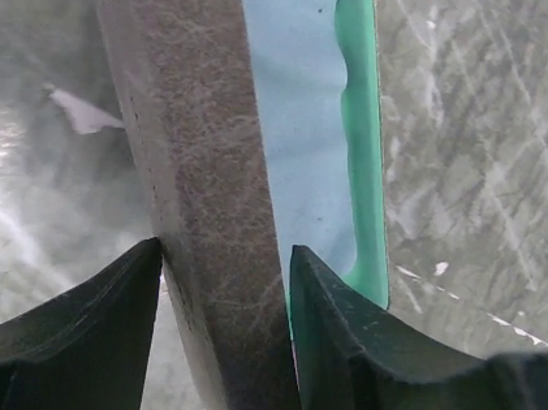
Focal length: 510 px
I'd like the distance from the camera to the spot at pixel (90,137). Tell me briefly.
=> 6.3 inches from the camera.
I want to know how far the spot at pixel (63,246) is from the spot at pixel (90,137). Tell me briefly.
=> The distance is about 1.6 inches.
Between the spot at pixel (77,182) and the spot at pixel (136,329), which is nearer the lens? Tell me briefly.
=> I'd say the spot at pixel (136,329).
